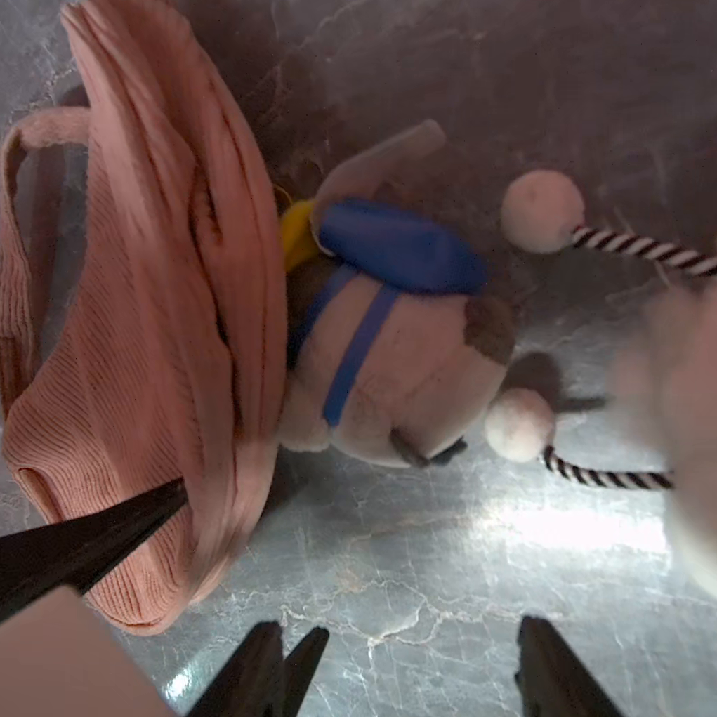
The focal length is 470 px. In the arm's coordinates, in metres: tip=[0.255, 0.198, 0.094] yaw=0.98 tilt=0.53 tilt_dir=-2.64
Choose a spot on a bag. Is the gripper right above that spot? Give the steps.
Bag: at (199, 316)
Spot straight below the gripper: (507, 482)
Gap right in the image ≈ -0.080 m
Gap up in the image ≈ 0.056 m
Image right, in the arm's axes = (cos(yaw), sin(yaw)) = (cos(0.98), sin(0.98)) = (0.557, 0.830)
Image up, in the arm's axes = (-sin(yaw), cos(yaw)) = (-0.830, 0.557)
Move = gap right × image right + gap up × image up = -0.080 × (0.557, 0.830) + 0.056 × (-0.830, 0.557) = (-0.091, -0.035) m
New position = tip + move = (0.255, 0.198) + (-0.091, -0.035) = (0.164, 0.163) m
Length of the move = √((-0.091)² + (-0.035)²) = 0.097 m
Lined up (within 0.02 m)? 0.097 ≥ 0.02, so no
